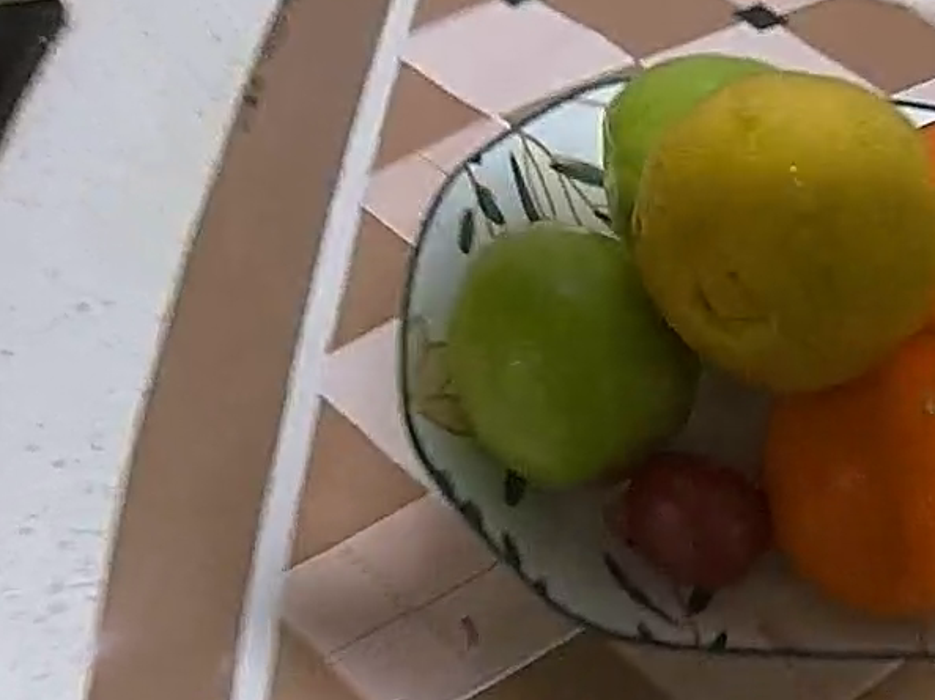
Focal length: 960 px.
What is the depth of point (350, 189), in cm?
26.9
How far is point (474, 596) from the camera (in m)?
0.231
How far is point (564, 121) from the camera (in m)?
0.249
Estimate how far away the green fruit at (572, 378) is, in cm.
20.6
